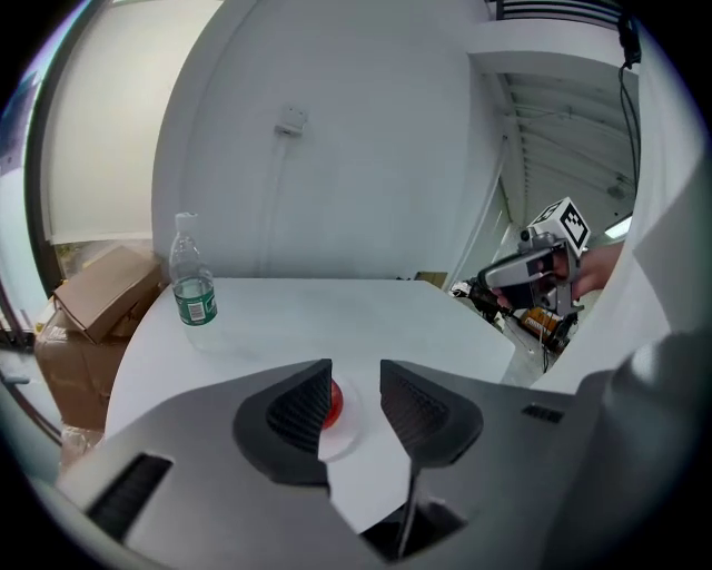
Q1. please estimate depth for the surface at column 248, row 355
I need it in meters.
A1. 0.256 meters

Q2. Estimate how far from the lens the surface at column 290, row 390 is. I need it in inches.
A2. 2.4 inches

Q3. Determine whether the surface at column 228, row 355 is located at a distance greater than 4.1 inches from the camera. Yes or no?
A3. yes

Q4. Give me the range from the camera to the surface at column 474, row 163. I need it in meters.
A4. 0.999 meters

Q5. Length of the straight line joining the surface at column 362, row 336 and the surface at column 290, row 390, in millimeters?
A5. 347 millimeters

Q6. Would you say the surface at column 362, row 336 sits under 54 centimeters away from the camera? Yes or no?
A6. yes

